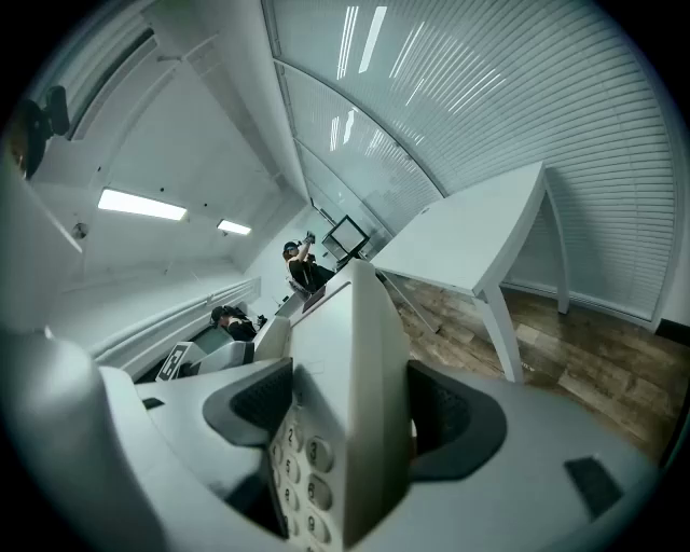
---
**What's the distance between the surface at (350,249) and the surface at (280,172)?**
3.30 m

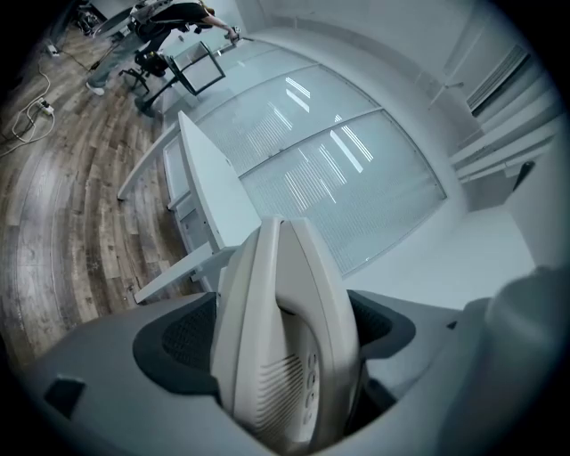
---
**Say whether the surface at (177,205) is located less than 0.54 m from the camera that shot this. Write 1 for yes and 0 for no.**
0

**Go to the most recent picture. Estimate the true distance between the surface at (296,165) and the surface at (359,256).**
0.87 m

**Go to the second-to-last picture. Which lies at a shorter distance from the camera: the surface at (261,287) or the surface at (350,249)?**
the surface at (350,249)

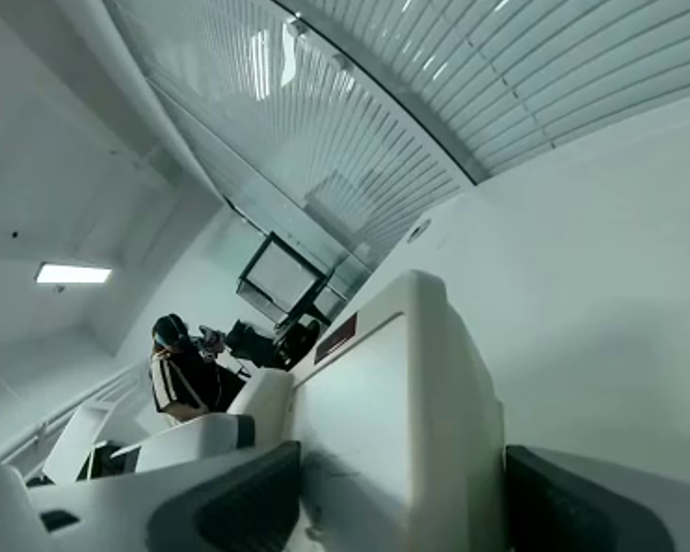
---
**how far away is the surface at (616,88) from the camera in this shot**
0.20 m

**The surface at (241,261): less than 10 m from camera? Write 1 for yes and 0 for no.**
1

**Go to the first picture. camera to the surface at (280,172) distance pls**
3.73 m

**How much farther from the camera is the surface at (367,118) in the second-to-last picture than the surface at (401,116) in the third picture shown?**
0.52 m

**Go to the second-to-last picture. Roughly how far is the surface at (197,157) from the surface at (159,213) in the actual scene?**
0.91 m

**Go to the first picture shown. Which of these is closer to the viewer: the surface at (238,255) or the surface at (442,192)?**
the surface at (442,192)

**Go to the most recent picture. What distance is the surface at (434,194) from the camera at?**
0.62 m

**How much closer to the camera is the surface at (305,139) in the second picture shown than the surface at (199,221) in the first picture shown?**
1.61 m

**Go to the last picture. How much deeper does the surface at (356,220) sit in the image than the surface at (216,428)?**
1.03 m

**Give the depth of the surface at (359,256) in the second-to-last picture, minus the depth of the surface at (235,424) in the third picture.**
0.82 m

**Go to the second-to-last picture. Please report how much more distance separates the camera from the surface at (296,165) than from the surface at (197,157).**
0.56 m

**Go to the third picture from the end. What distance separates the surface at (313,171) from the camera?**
2.26 m

